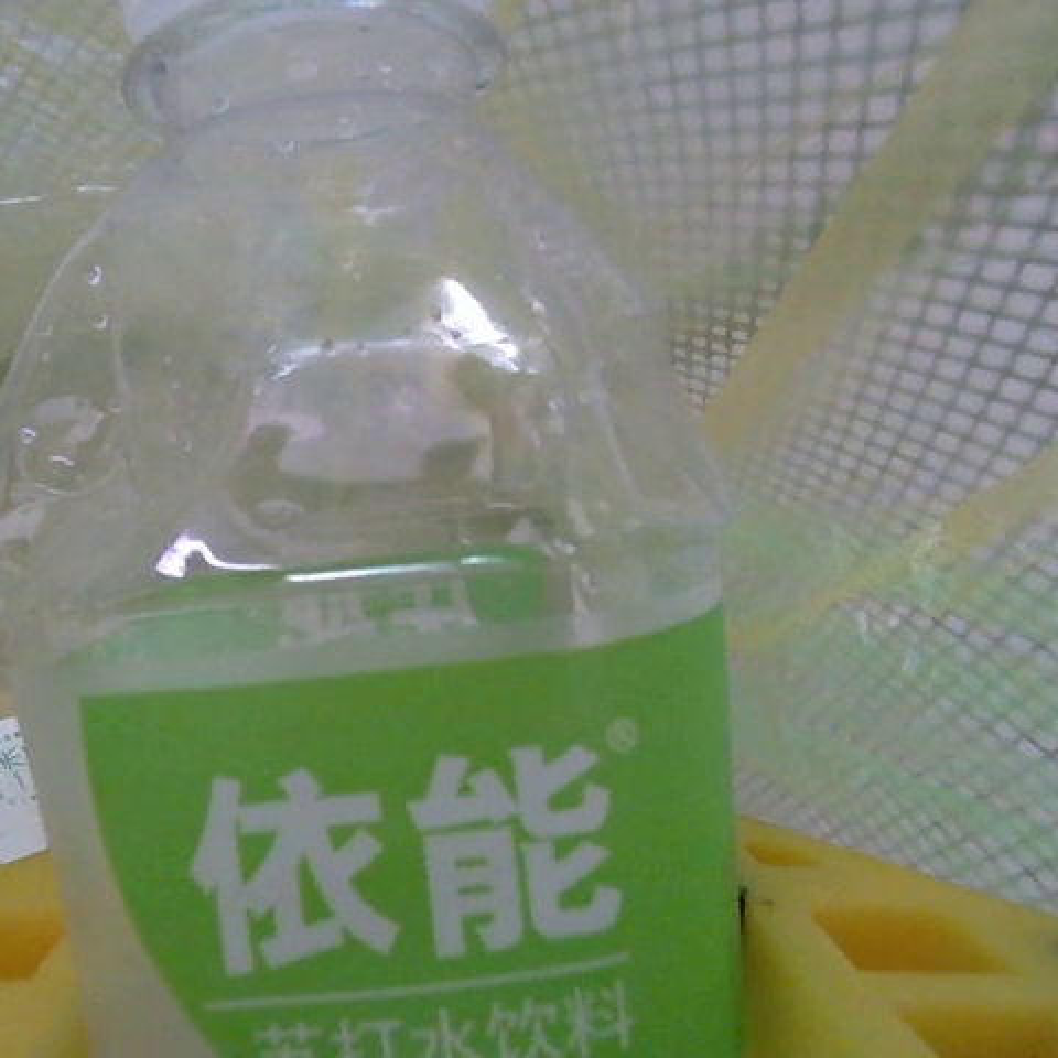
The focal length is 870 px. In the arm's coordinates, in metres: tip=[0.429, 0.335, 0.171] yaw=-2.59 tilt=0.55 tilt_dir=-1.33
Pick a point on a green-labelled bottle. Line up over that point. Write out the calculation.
Green-labelled bottle: pixel (400, 664)
Spot straight below the gripper: (444, 858)
Offset right in the image ~ -0.010 m
Offset up in the image ~ 0.025 m
Image right, in the arm's axes = (cos(yaw), sin(yaw)) = (cos(-2.59), sin(-2.59)) = (-0.852, -0.524)
Image up, in the arm's axes = (-sin(yaw), cos(yaw)) = (0.524, -0.852)
Move = offset right * image right + offset up * image up = -0.010 * (-0.852, -0.524) + 0.025 * (0.524, -0.852) = (0.022, -0.016) m
New position = tip + move = (0.429, 0.335) + (0.022, -0.016) = (0.451, 0.319) m
Distance to move = sqrt(0.022**2 + (-0.016)**2) = 0.027 m
Lined up already (within 0.02 m)? 0.027 >= 0.02, so no
